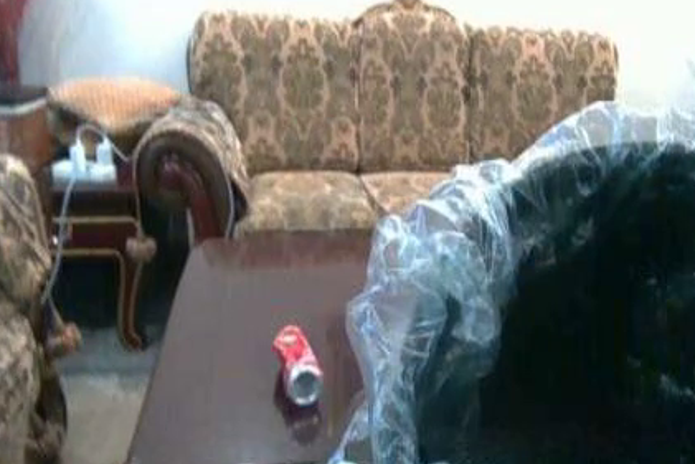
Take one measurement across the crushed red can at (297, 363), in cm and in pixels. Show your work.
Physical size ~ 13.7 cm
Edges: (285, 328), (311, 404)
Apparent size = sqrt((311 - 285)**2 + (404 - 328)**2) = 80 px
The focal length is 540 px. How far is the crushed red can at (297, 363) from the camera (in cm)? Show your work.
Depth = focal length * physical size / apparent size = 540 * 13.7 / 80 = 92.5 cm
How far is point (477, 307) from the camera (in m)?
0.180
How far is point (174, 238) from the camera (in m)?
1.957
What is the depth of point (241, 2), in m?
2.602
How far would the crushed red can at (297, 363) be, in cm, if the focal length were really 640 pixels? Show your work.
Depth = focal length * physical size / apparent size = 640 * 13.7 / 80 = 109.6 cm
